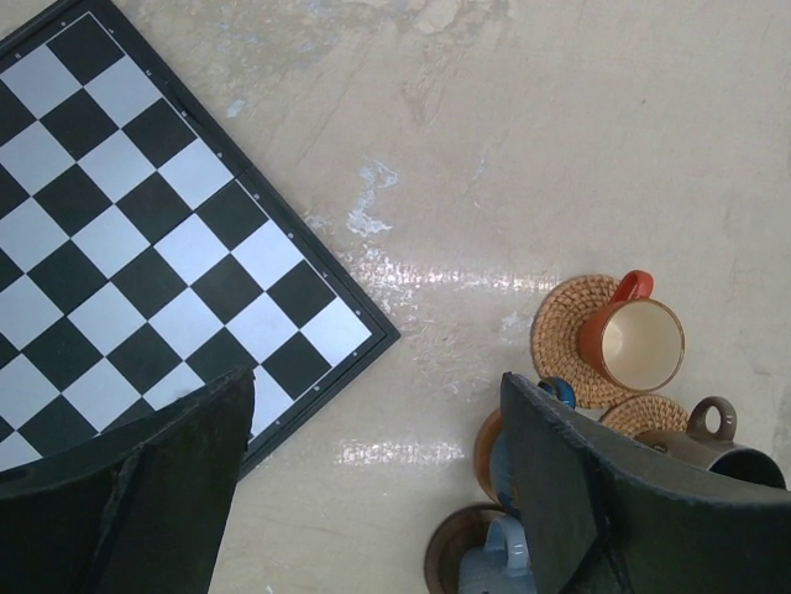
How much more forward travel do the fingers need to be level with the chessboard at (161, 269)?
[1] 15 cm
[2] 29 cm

1

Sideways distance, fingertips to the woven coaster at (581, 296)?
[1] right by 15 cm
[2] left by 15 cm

1

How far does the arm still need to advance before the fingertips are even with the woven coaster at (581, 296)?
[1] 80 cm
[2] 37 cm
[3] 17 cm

3

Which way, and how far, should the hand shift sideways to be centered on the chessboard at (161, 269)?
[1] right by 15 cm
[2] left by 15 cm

2

